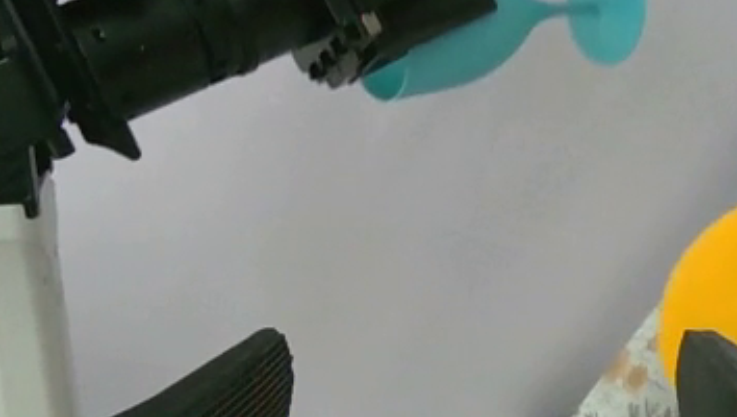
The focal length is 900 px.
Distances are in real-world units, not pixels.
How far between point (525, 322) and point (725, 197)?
0.239 meters

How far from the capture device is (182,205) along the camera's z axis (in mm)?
791

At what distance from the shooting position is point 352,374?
2.841 feet

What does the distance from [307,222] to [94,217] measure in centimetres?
17.5

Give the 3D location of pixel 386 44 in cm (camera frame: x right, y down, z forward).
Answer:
(1.0, -7.8, 43.8)

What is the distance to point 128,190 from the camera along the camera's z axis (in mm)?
781

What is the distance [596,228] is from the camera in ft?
2.828

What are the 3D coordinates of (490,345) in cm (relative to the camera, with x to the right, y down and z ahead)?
(12.2, 13.5, 88.2)

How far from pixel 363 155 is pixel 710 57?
343 millimetres

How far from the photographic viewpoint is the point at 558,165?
835mm

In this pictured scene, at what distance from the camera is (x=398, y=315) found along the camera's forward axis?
2.806 feet

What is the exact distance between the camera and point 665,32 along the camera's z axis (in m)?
0.812

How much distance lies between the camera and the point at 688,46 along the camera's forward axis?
2.688 feet

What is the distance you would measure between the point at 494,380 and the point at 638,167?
0.255 metres

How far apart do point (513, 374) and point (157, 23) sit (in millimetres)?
600

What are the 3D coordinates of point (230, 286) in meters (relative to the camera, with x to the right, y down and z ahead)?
(-0.119, 0.070, 0.820)

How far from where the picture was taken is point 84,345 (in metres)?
0.815

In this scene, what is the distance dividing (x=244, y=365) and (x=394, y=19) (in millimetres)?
343
